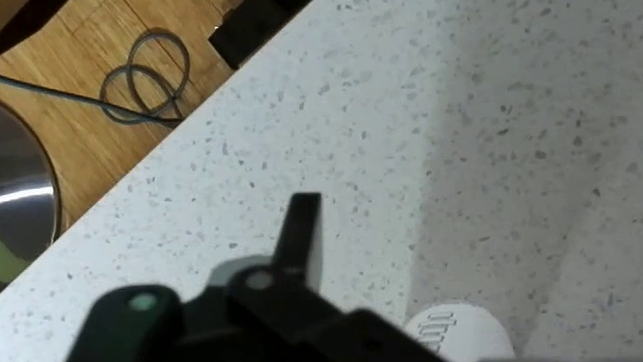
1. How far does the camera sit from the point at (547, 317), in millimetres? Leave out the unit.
273
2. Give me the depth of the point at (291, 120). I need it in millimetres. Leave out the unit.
290
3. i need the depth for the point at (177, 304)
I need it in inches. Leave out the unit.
4
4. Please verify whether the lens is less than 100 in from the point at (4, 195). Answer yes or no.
Yes
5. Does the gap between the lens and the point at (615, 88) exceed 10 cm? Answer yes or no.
Yes
